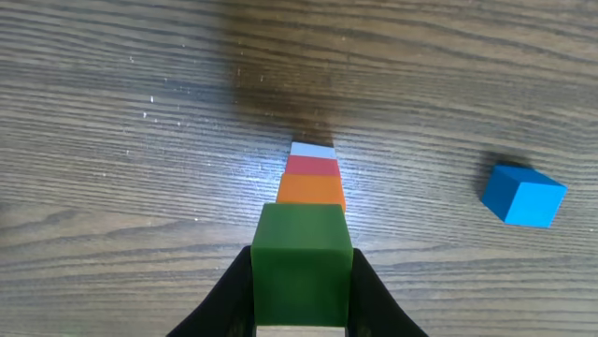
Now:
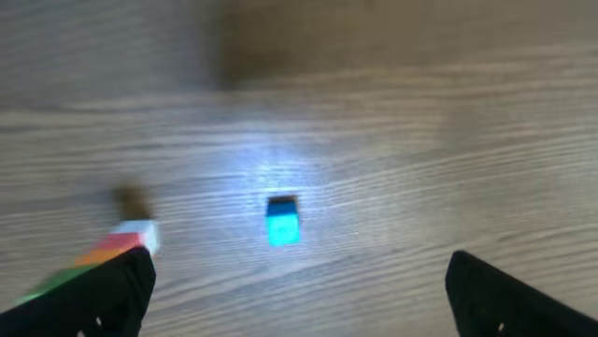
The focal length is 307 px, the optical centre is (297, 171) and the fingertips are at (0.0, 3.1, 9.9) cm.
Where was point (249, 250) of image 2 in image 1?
[440, 219]
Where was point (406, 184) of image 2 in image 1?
out of view
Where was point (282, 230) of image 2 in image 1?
[533, 205]
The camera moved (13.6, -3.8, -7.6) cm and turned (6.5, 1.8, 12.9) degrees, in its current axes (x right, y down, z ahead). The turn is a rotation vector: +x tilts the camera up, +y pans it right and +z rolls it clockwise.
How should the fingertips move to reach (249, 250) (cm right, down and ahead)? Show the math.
Same point in image 1: (440, 219)
Lens distortion: small
With the camera's turn undone = (440, 219) rotated by (-6.5, -1.8, -12.9) degrees = (442, 222)
Shift in x = 442 - 249 = 193 px
Pixels from centre = 442 - 297 = 145 px
Depth = (focal length * move right - pixels from centre * move ahead) / shift = (307 * 13.6 - 145 * (-7.6)) / 193 = (4175.2 - (-1102)) / 193 = 5277.2 / 193 = 27.3 cm
Right of the camera = (x - centre x) * depth / focal length = (249 - 297) * 27.3 / 307 = -4.3 cm
Down from the camera = (y - centre y) * depth / focal length = (250 - 171) * 27.3 / 307 = 7.0 cm
Offset = (right, down, depth) - fingertips = (-4.3, 7.0, 27.3) - (0.0, 3.1, 9.9) = (-4.3, 3.9, 17.4) cm
Between the fingers? no
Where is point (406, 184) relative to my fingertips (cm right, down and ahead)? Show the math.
Same point in image 1: out of view, so can't triangulate
Estimated depth: about 27.0 cm
Right of the camera = (x - centre x) * depth / focal length = (406 - 297) * 27.0 / 307 = 9.6 cm
Down from the camera = (y - centre y) * depth / focal length = (184 - 171) * 27.0 / 307 = 1.1 cm
Offset = (right, down, depth) - fingertips = (9.6, 1.1, 27.0) - (0.0, 3.1, 9.9) = (9.6, -2.0, 17.1) cm
Between the fingers? no
